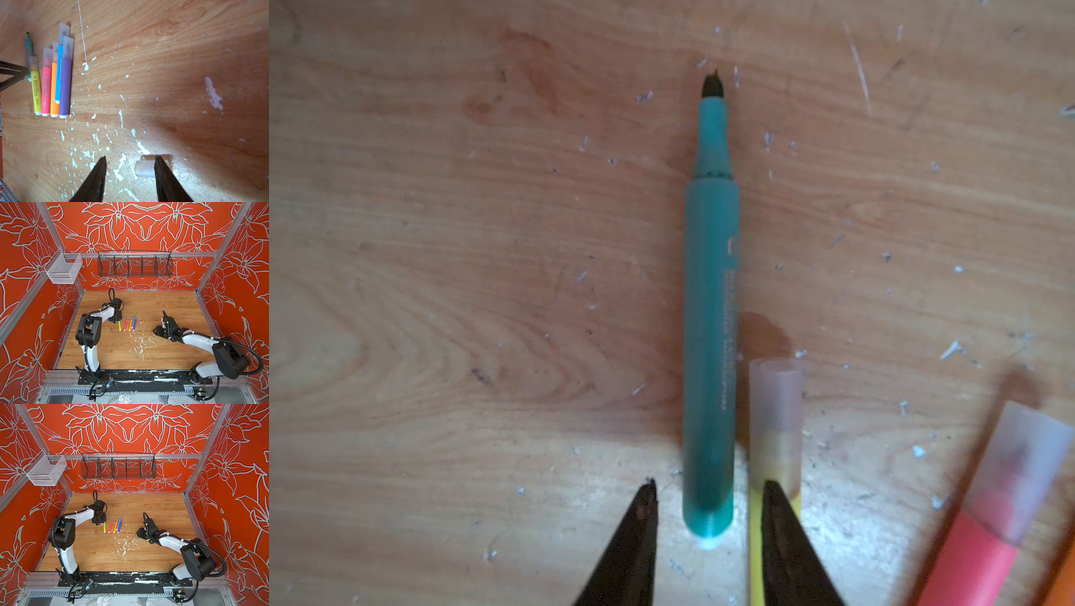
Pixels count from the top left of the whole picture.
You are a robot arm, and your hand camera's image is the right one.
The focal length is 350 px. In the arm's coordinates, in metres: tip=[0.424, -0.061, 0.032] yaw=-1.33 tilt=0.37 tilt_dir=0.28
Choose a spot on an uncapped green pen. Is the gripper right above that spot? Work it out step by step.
Uncapped green pen: pixel (711, 325)
Going straight down, the gripper lands at: (699, 495)
Gap right in the picture ≈ 0.004 m
Gap up in the picture ≈ 0.044 m
Picture right, in the arm's axes = (cos(yaw), sin(yaw)) = (cos(-1.33), sin(-1.33)) = (0.238, -0.971)
Picture up, in the arm's axes = (-sin(yaw), cos(yaw)) = (0.971, 0.238)
Move = gap right · picture right + gap up · picture up = 0.004 · (0.238, -0.971) + 0.044 · (0.971, 0.238) = (0.044, 0.007) m
Target = tip + move = (0.424, -0.061) + (0.044, 0.007) = (0.468, -0.054) m
Distance to move = √(0.044² + 0.007²) = 0.045 m
Lined up (within 0.02 m)? 0.045 ≥ 0.02, so no
